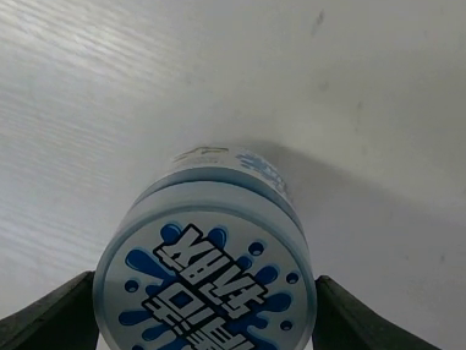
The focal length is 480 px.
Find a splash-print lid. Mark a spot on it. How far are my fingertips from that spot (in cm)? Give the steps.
Where the fingertips would meet: pixel (204, 284), depth ≈ 14.9 cm
Splash-print lid: pixel (206, 293), depth ≈ 13.3 cm
Forward = object depth - fingertip depth = 13.3 - 14.9 = -1.6 cm
Right of the fingertips ≈ 0.1 cm
Down from the fingertips ≈ 0.0 cm
Total distance = √(forward² + right² + down²) = √((-1.6)² + 0.1² + 0.0²) = 1.6 cm
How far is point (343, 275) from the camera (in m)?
0.256
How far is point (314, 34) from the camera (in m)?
0.222
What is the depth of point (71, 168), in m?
0.246
